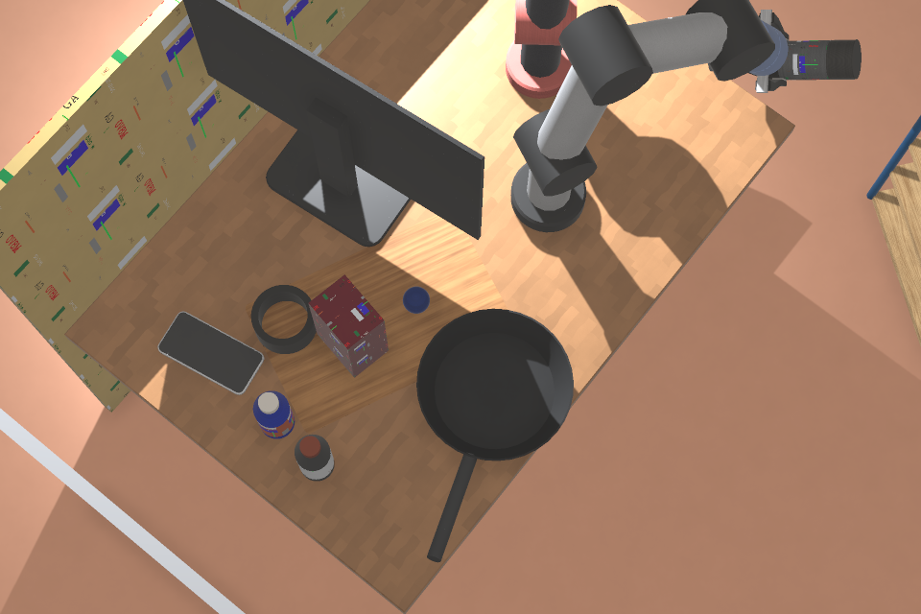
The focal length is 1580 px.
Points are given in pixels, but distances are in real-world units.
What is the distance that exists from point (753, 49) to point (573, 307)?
1.741 feet

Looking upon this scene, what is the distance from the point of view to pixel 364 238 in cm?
251.5

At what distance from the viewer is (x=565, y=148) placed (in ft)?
7.486

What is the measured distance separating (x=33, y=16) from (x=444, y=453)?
1633 millimetres

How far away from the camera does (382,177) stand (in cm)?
243.9

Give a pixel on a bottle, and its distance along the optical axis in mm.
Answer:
(273,414), 2328 mm

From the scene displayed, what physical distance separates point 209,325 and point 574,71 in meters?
0.729

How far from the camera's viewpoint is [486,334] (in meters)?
2.474

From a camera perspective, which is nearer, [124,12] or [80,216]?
[80,216]

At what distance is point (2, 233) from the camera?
231.0 cm

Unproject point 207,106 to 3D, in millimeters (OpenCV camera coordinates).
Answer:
(-421, -334, 2629)

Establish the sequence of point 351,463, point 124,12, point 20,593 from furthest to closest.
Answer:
point 124,12 → point 20,593 → point 351,463

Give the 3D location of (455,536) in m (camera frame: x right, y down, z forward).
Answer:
(-0.008, 0.347, 2.384)

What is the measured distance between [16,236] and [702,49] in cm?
104.1

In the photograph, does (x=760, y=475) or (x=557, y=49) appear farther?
(x=760, y=475)

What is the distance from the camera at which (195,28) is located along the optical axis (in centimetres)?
234.9

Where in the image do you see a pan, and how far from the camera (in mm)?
[491,394], 2445 mm

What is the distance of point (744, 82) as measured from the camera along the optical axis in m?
3.427

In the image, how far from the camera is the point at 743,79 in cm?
342.9
